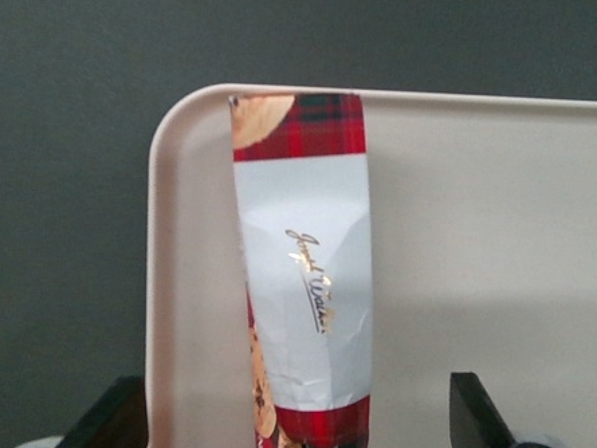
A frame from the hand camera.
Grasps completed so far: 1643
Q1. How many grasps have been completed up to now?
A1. 1643 grasps

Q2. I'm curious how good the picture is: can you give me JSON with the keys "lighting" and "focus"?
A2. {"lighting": "dim and soft", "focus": "slightly soft"}

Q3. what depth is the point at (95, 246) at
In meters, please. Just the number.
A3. 0.22

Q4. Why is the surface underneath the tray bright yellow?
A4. It isn't yellow; the surface under the tray is dark grey.

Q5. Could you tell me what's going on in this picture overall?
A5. A narrow packet with red tartan ends and a pale middle panel lies on a light beige tray with a rounded corner. The tray rests on a dark surface, and dark gripper fingers poke in at the bottom of the view.

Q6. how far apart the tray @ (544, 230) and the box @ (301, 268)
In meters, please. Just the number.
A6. 0.15

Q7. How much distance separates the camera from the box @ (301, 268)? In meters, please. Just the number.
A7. 0.14

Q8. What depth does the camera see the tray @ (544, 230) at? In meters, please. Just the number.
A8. 0.23

